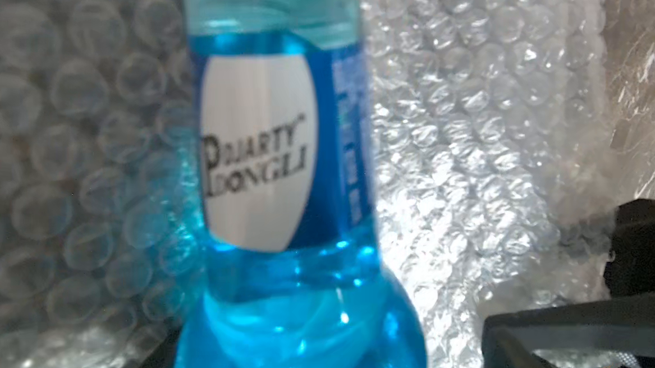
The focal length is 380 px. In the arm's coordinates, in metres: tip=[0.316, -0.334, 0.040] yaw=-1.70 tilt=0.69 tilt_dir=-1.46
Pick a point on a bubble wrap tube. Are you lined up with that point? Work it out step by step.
Bubble wrap tube: pixel (4, 262)
Spot straight below the gripper: (284, 292)
Error right in the picture: about -0.057 m
Error up in the picture: about 0.036 m
Picture right, in the arm's axes = (cos(yaw), sin(yaw)) = (cos(-1.70), sin(-1.70)) = (-0.129, -0.992)
Picture up, in the arm's axes = (-sin(yaw), cos(yaw)) = (0.992, -0.129)
Move = error right * picture right + error up * picture up = -0.057 * (-0.129, -0.992) + 0.036 * (0.992, -0.129) = (0.043, 0.052) m
New position = tip + move = (0.316, -0.334) + (0.043, 0.052) = (0.359, -0.282) m
Distance to move = sqrt(0.043^2 + 0.052^2) = 0.067 m
Lined up (within 0.02 m)? 0.067 >= 0.02, so no
